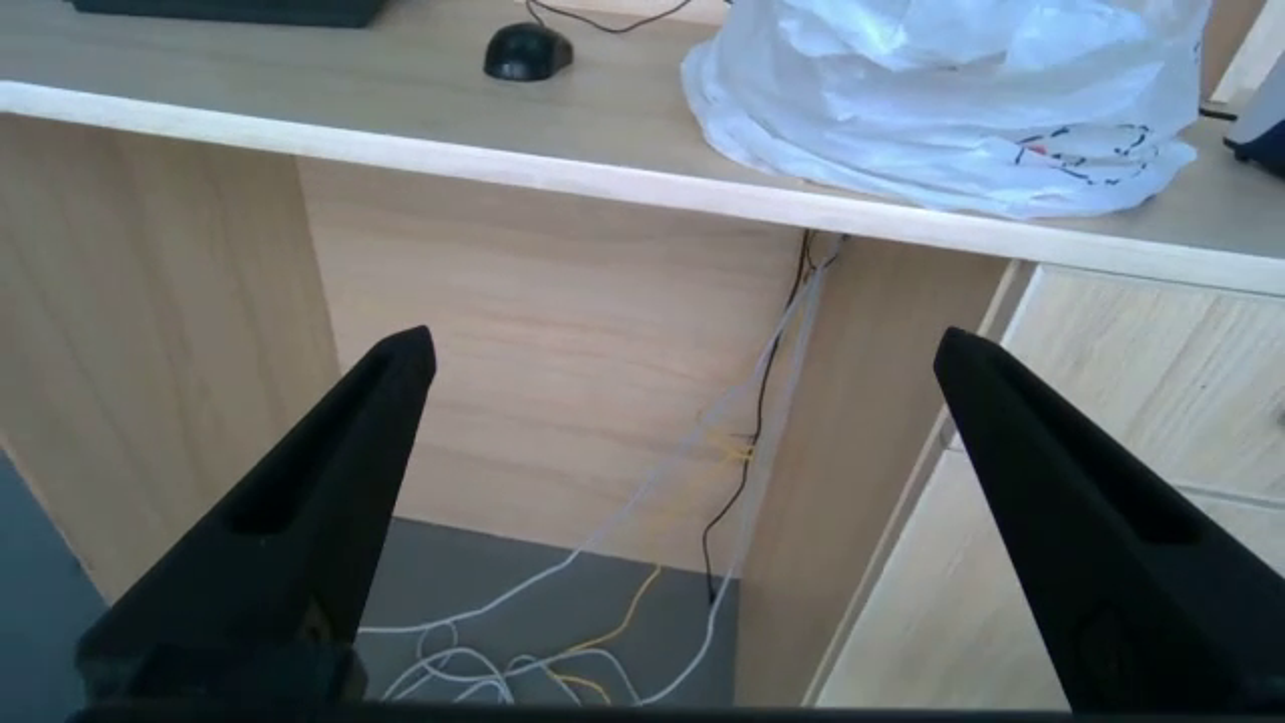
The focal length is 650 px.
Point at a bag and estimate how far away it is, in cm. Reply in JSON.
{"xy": [944, 91], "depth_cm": 28.7}
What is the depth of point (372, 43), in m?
0.520
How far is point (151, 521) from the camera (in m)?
0.750
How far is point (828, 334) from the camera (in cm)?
74.6
